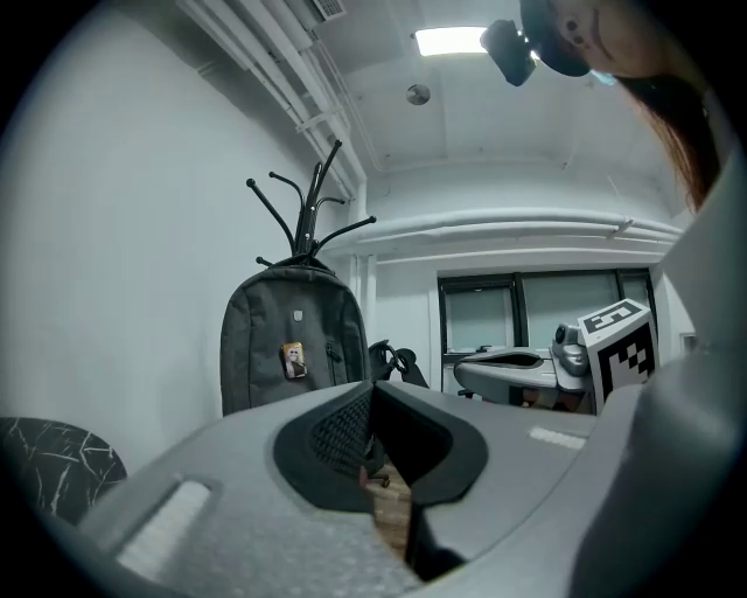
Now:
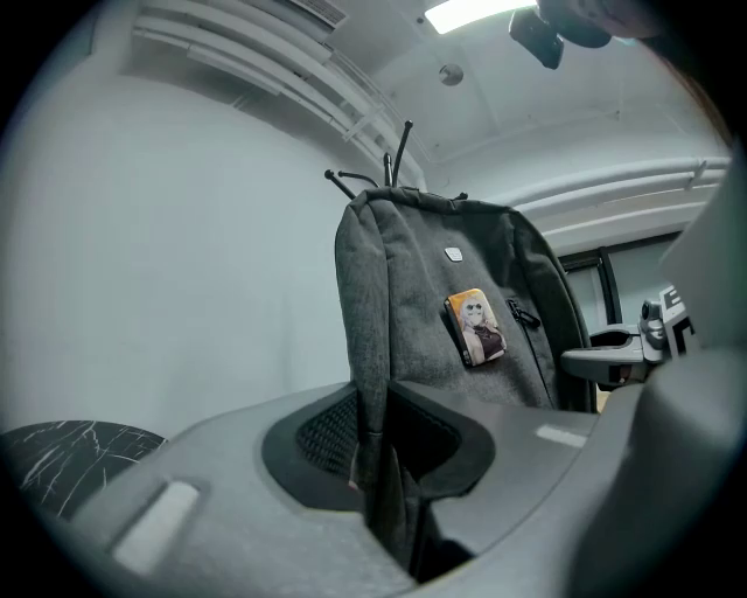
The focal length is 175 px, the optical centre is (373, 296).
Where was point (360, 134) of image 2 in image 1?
[313, 129]
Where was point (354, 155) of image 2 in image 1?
[302, 147]
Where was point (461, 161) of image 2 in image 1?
[406, 176]
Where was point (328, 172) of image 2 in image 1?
[250, 181]
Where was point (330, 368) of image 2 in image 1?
hidden
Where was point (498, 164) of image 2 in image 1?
[438, 185]
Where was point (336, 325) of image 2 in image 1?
hidden
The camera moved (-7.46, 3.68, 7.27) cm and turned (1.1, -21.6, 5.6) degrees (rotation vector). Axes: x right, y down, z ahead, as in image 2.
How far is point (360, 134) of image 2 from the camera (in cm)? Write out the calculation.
Same point in image 1: (313, 129)
Lens distortion: too large to triangulate
Depth ≈ 116.9 cm
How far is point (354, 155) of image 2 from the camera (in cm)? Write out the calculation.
Same point in image 1: (302, 147)
Lens distortion: too large to triangulate
Depth ≈ 160.6 cm
